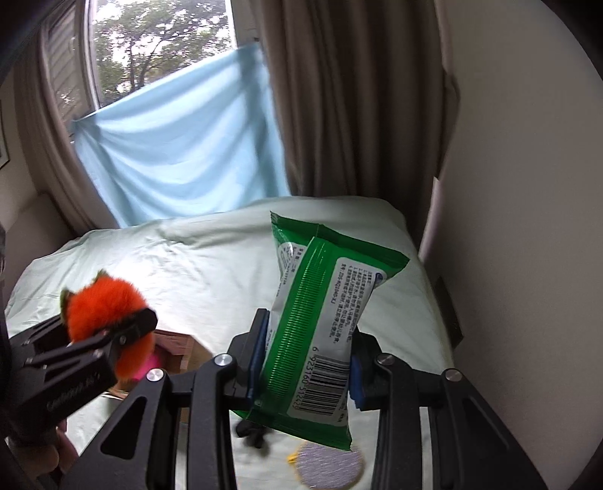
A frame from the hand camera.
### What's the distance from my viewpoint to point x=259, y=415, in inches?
Estimated at 3.2 in.

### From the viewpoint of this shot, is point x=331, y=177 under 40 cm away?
No.

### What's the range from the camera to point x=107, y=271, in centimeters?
Roughly 70.4 cm.

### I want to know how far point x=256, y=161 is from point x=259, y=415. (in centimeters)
I get 99.8 cm.

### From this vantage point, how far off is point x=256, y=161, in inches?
Looks like 36.7 in.

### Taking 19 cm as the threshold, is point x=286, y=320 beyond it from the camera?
No.

